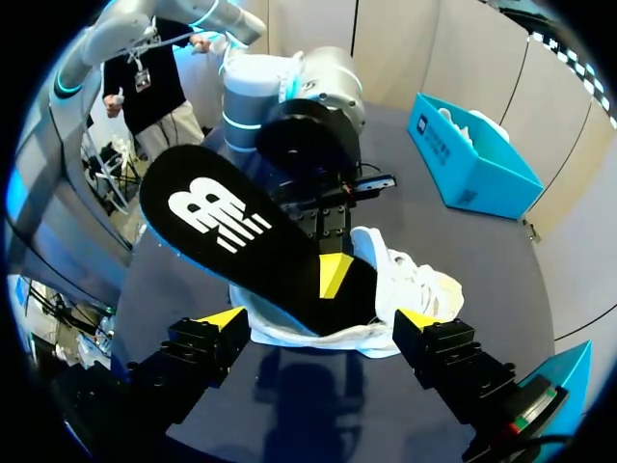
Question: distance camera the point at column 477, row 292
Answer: approximately 0.273 m

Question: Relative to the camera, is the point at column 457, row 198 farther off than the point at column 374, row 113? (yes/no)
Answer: no

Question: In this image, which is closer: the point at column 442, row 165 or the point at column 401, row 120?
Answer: the point at column 442, row 165

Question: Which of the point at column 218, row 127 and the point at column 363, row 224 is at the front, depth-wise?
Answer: the point at column 363, row 224

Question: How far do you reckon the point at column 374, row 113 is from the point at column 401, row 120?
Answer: approximately 0.104 m

